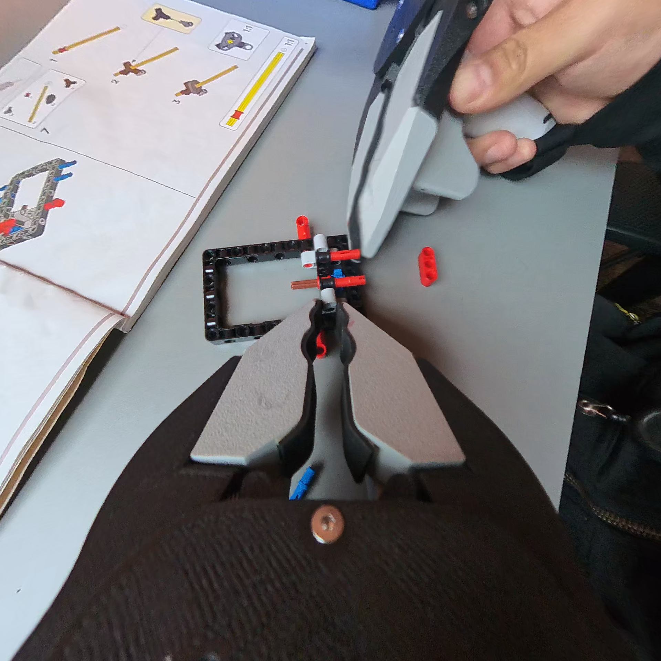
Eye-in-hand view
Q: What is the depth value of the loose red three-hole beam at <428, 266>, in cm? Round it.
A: 17 centimeters
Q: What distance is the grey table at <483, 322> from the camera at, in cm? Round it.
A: 17 centimeters
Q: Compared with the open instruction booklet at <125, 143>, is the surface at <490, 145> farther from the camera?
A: No
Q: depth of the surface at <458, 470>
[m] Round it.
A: 0.06 meters
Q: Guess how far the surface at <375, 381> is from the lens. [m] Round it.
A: 0.09 meters
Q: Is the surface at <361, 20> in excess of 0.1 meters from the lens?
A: Yes
